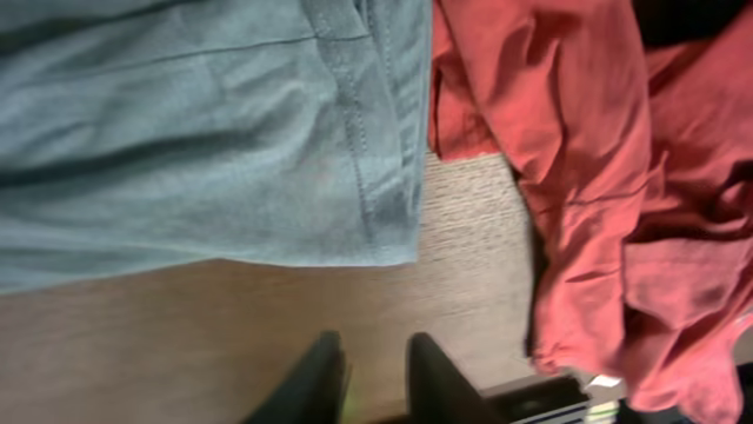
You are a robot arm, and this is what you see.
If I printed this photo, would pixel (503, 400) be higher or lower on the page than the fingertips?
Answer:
Lower.
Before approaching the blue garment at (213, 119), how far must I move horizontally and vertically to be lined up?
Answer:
Left by 0.067 m, up by 0.040 m.
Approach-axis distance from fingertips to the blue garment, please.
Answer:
0.087 m.
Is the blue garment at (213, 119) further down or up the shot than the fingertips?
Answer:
Up.
